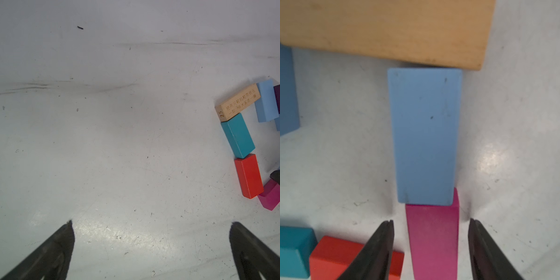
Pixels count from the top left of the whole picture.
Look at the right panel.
From where this photo was taken, how far away is the pink brick located at (433, 242), in centimeters? Answer: 8.5
